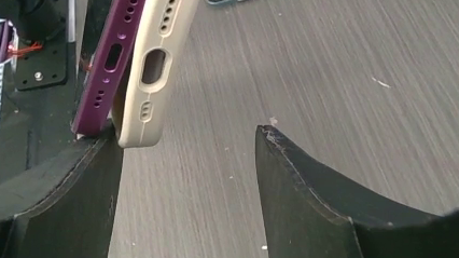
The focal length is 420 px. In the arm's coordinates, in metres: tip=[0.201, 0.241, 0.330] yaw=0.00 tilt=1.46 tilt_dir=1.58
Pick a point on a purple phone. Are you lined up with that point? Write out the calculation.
Purple phone: at (116, 40)
Where the gripper would land if it went straight down: (188, 133)
Gap right in the image ≈ -0.010 m
Gap up in the image ≈ -0.008 m (measured parallel to the ground, though from here the point appears above the landing spot)
Image right, in the arm's axes = (cos(yaw), sin(yaw)) = (cos(0.00), sin(0.00)) = (1.000, 0.000)
Image up, in the arm's axes = (-sin(yaw), cos(yaw)) = (0.000, 1.000)
Move = gap right × image right + gap up × image up = -0.010 × (1.000, 0.000) + (-0.008) × (0.000, 1.000) = (-0.010, -0.008) m
Target = tip + move = (0.201, 0.241) + (-0.010, -0.008) = (0.191, 0.233) m
Length of the move = √((-0.010)² + (-0.008)²) = 0.013 m
Lined up (within 0.02 m)? 0.013 < 0.02, so yes
